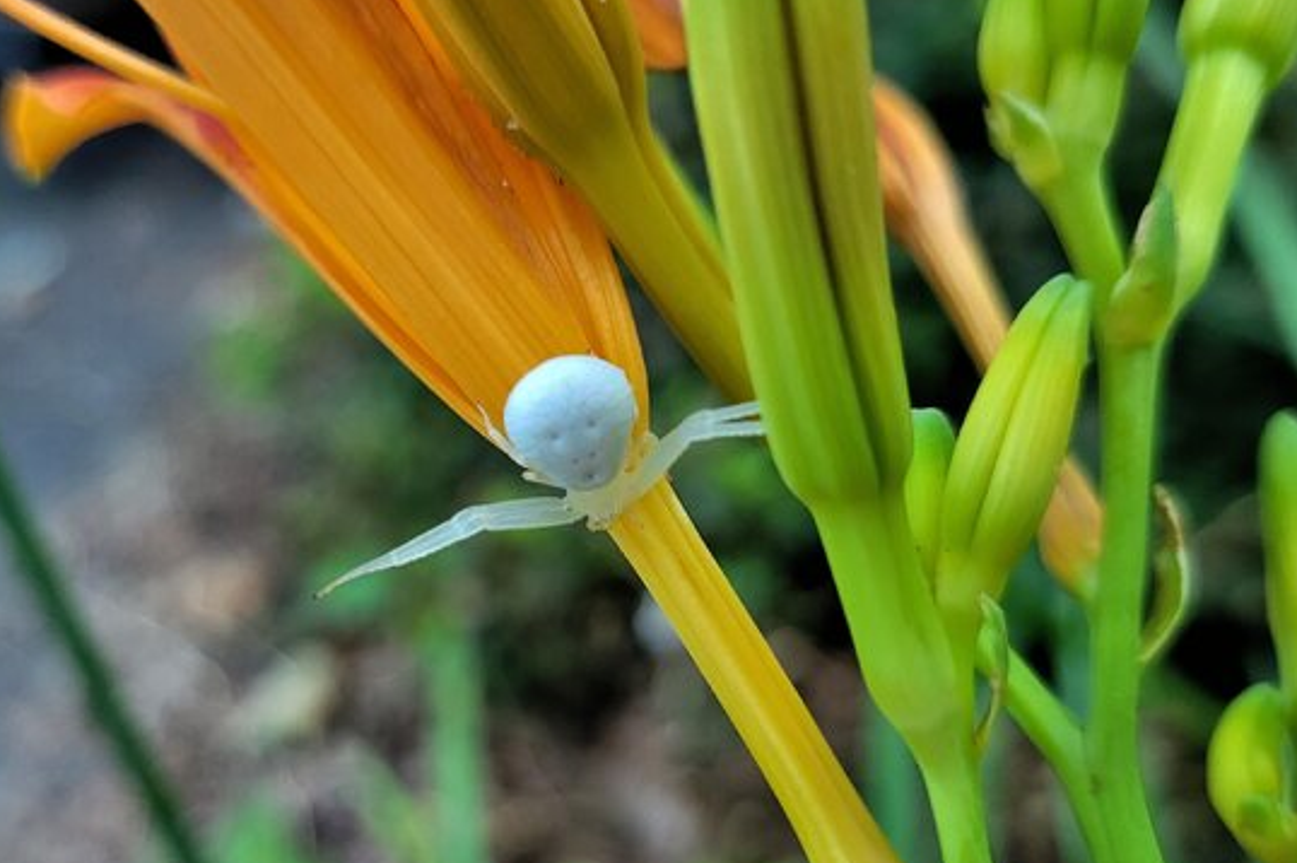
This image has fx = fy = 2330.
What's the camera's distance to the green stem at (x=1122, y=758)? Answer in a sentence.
Looking through the camera, the green stem at (x=1122, y=758) is about 12.6 cm away.
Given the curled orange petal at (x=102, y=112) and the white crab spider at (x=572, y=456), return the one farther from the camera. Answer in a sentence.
In this photo, of the curled orange petal at (x=102, y=112) and the white crab spider at (x=572, y=456), the more distant one is the curled orange petal.
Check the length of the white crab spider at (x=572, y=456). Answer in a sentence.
End to end, the white crab spider at (x=572, y=456) spans about 2.4 cm.
